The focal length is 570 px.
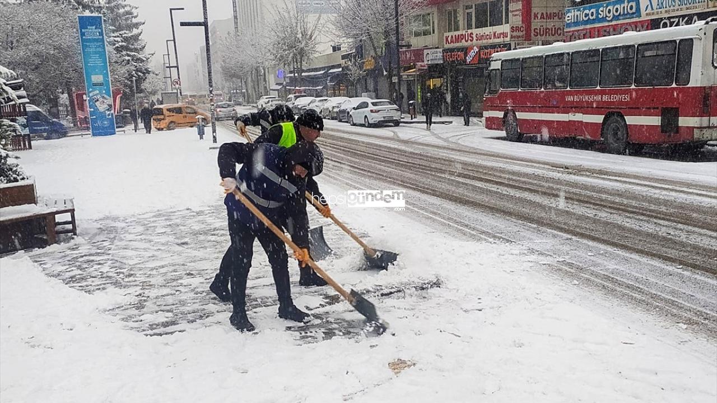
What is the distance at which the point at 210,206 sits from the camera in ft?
33.6

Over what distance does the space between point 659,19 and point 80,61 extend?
1293 inches

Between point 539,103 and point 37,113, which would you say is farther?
point 37,113

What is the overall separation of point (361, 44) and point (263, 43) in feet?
107

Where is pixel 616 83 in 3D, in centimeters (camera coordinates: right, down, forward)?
(676, -311, 1499)

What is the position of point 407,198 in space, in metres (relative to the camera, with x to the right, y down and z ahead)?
(0.89, -0.06, 10.36)

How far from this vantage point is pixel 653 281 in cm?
554

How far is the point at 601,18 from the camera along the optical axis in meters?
25.1

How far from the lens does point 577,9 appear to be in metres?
26.3

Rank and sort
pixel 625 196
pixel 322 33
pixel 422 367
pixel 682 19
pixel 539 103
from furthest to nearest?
1. pixel 322 33
2. pixel 682 19
3. pixel 539 103
4. pixel 625 196
5. pixel 422 367

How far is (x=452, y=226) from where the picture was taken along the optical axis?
8.03 meters

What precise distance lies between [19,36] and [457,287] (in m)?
36.2

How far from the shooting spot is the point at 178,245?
298 inches

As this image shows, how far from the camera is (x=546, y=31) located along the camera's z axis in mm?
30781

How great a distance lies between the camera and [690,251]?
21.1ft

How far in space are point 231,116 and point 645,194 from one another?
37.9 metres

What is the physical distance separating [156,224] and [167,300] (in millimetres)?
3675

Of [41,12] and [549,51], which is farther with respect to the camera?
[41,12]

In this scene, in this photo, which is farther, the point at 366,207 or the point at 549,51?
the point at 549,51

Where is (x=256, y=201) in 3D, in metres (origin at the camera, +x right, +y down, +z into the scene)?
(-0.83, 0.00, 4.66)

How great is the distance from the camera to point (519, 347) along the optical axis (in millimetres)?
4184

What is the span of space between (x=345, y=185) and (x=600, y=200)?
499cm

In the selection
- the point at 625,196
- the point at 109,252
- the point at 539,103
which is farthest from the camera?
the point at 539,103
